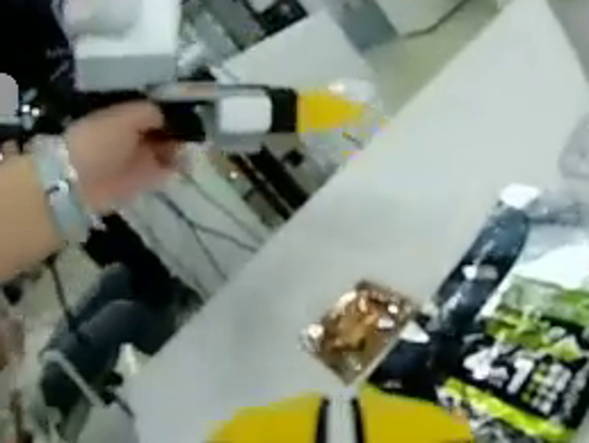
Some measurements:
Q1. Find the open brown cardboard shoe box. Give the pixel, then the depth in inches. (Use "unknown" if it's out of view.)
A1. unknown

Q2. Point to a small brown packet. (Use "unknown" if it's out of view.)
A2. 354,325

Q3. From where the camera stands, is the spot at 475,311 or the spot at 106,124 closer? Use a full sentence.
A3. The nearer to the camera, of the spot at 475,311 and the spot at 106,124, is the spot at 475,311.

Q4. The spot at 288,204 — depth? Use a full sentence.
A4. From the lens, the spot at 288,204 is about 31.3 inches away.

